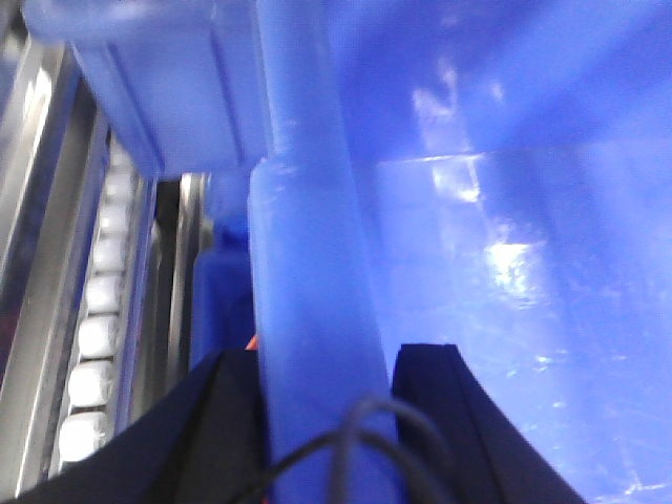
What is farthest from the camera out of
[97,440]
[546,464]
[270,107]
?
[97,440]

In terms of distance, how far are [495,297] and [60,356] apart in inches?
13.61

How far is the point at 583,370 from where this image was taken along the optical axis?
0.28m

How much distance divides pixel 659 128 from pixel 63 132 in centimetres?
52.0

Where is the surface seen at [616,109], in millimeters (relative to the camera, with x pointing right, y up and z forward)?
(167, 68, 296)

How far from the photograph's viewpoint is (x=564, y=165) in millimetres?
320

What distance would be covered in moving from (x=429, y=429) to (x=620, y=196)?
11.23 inches

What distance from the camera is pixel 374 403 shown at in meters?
0.10

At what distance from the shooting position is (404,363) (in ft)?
0.32

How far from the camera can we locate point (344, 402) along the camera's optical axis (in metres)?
0.10

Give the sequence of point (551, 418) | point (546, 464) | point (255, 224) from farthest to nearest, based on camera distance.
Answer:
point (551, 418)
point (255, 224)
point (546, 464)

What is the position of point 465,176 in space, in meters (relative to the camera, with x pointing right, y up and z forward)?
(0.087, 0.032, 0.318)

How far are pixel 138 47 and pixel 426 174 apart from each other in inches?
8.52

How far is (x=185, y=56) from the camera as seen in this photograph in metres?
0.37

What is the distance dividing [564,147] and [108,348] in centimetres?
36.9

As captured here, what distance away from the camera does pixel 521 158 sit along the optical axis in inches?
12.66

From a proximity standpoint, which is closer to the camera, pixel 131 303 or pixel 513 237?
pixel 513 237

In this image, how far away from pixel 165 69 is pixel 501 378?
0.30 meters

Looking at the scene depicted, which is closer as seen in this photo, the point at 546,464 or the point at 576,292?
the point at 546,464

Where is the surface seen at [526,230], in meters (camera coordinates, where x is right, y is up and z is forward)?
(0.119, -0.001, 0.304)

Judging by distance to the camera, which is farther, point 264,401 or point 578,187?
point 578,187

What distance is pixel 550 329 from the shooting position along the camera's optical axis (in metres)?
0.28

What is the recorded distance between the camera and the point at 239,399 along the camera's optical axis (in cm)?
9.7
